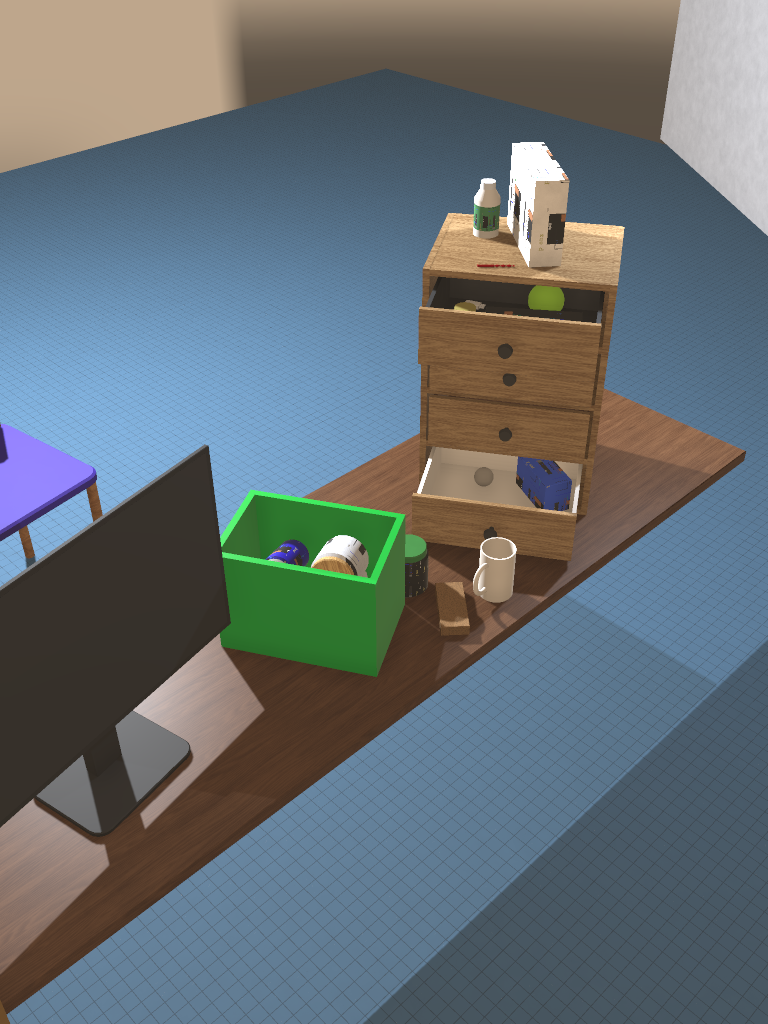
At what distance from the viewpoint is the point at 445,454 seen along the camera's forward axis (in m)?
2.414

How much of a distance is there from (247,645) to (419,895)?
743 mm

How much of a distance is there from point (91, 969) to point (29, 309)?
3.111 m

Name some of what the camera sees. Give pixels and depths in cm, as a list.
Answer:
- mug (495, 570): 202.7 cm
- monitor (108, 650): 162.7 cm

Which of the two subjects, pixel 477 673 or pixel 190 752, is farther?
pixel 477 673

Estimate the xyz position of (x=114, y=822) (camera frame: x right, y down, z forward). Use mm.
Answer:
(-419, 483, 1659)

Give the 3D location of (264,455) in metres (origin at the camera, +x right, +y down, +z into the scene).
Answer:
(-0.408, -0.193, 3.644)

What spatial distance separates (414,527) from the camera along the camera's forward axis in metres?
2.188

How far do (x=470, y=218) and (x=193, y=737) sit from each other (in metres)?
1.198

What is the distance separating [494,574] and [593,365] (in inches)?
17.01

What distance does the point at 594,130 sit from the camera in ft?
20.992

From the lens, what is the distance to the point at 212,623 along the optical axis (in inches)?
72.66

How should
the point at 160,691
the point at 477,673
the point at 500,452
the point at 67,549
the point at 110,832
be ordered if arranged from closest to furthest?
the point at 67,549 → the point at 110,832 → the point at 160,691 → the point at 500,452 → the point at 477,673

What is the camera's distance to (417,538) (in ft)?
6.796

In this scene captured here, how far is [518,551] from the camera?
7.104 feet

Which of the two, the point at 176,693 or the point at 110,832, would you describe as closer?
the point at 110,832

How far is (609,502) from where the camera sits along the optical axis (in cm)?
233.3

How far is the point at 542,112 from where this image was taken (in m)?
6.686
